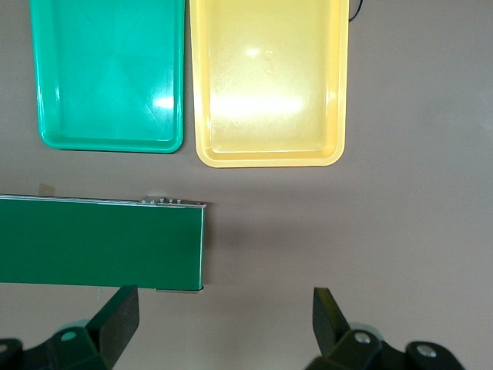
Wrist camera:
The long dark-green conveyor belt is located 0.422 meters from the end effector's fingertips.
